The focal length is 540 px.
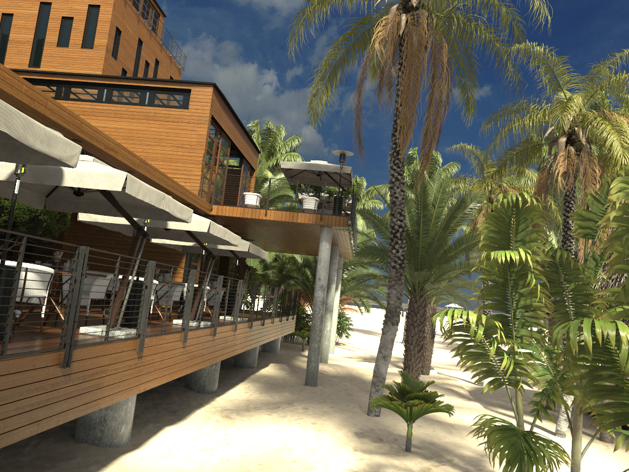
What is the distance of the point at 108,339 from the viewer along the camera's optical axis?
6.41 meters

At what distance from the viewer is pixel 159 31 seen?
35.7m

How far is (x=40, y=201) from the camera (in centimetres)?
842

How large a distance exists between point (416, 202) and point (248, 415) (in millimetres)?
7074

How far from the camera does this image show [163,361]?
7794mm

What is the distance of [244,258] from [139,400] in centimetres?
1285

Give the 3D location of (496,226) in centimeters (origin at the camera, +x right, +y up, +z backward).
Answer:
(215, -1, -646)

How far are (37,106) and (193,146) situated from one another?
29.9 ft

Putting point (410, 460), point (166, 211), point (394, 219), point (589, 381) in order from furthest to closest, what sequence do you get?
point (394, 219), point (410, 460), point (166, 211), point (589, 381)

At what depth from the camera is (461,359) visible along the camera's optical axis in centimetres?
631

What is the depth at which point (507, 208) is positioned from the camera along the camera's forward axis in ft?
20.5

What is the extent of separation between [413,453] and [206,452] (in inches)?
144

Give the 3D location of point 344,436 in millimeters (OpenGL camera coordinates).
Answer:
(568, -3930, -10175)

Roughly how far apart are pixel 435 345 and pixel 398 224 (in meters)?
34.8

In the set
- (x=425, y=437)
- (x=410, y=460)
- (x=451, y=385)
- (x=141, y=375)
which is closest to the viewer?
(x=141, y=375)

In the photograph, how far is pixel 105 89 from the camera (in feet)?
57.9

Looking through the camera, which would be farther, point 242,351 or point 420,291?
point 420,291

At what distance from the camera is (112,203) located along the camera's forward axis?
7182mm

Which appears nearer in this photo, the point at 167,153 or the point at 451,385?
the point at 167,153

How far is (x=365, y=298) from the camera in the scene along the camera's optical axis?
31.0 metres

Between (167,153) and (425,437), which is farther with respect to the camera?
(167,153)

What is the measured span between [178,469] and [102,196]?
409 centimetres

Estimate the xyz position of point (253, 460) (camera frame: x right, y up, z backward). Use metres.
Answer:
(-0.89, -3.43, -7.97)
